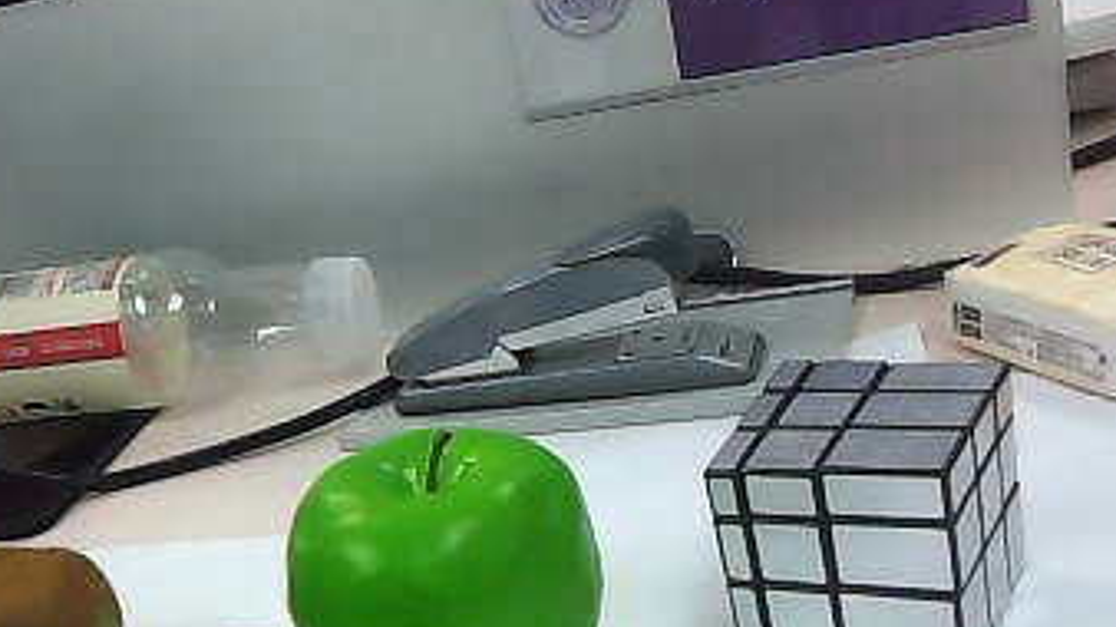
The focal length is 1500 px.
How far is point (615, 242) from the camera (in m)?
0.524
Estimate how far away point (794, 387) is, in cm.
38.0
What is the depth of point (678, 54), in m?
0.545
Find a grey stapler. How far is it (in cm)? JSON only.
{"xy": [595, 321], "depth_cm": 52.4}
